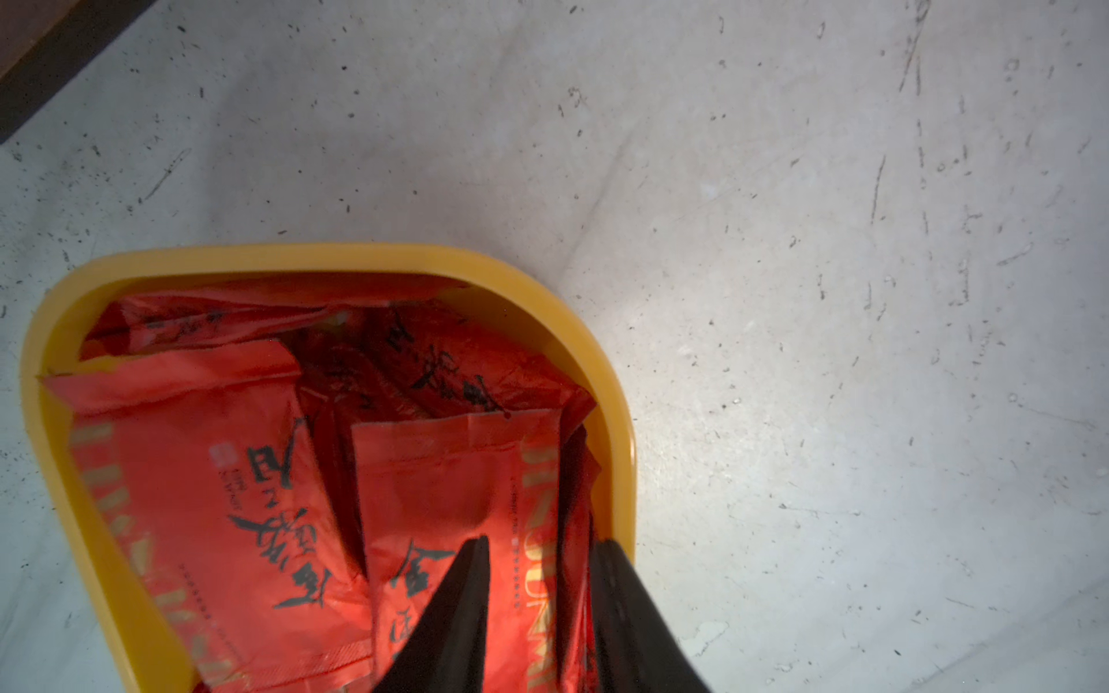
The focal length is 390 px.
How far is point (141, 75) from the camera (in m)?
0.143
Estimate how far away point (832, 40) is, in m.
0.119
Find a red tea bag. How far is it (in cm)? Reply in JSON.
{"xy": [240, 309], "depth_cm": 9.4}
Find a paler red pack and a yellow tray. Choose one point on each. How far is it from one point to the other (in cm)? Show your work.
Paler red pack: at (190, 446), depth ≈ 9.3 cm
Yellow tray: at (105, 282), depth ≈ 9.1 cm
Difference across the image ≈ 4.1 cm
Depth difference = 9.3 − 9.1 = 0.2 cm
Total distance = √(difference across the image² + depth difference²) = √(4.1² + 0.2²) = 4.1 cm
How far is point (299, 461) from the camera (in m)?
0.097
